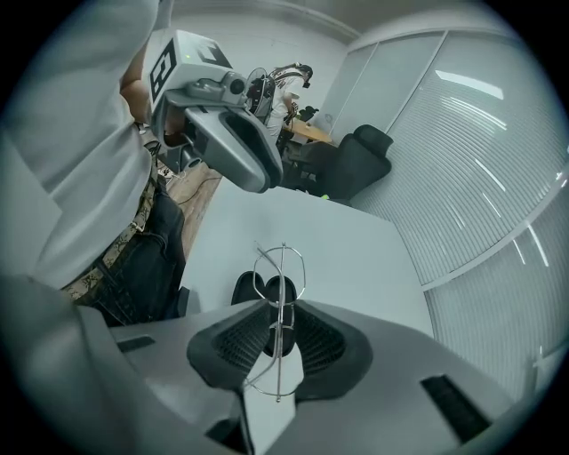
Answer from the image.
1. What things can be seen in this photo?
In view are a gripper, a wire object, a white table, a dark office chair, a handheld device with a black-and-white marker, and two people.
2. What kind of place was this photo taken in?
It was taken in an indoor room that looks like an office or lab, with ribbed, translucent panels along one side.
3. What's the z-distance of the spot at pixel x=268, y=291 from the camera? [cm] Just the number.
27.3
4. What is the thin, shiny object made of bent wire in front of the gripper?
It looks like a thin metal wire frame with a rounded loop.
5. Tell me which of the surface at x=318, y=141 and the surface at x=275, y=288 sits nearer to the lens.
surface at x=275, y=288
